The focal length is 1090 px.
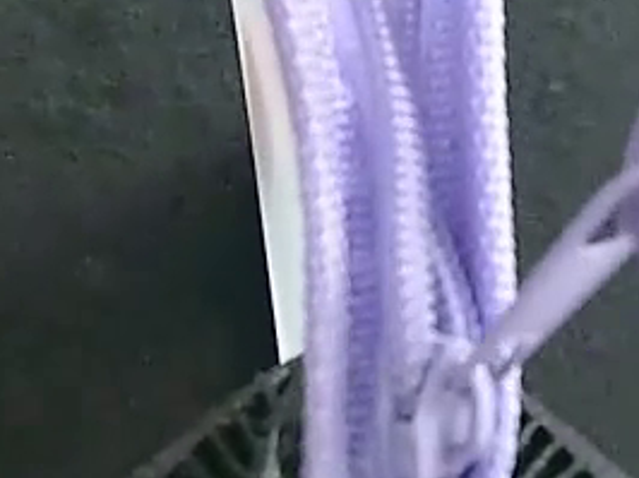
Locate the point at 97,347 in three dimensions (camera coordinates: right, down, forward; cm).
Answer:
(-5.2, 2.6, 26.7)

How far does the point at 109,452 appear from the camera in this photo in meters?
0.26

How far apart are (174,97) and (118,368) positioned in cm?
7.1

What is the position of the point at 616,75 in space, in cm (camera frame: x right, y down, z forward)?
(9.9, -5.5, 35.8)

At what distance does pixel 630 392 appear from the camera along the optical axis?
0.34 meters

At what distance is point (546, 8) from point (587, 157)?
0.05 meters

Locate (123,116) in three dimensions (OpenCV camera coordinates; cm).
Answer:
(-4.8, -3.0, 28.0)

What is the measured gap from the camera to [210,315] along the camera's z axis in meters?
0.28

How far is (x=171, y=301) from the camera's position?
0.28 meters

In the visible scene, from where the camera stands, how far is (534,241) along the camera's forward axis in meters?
0.33

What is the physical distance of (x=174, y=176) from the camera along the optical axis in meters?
0.28

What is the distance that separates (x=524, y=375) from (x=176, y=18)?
14.3 centimetres

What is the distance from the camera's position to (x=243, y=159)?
29.2cm

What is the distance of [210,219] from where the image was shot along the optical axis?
285 millimetres

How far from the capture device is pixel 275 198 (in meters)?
0.29
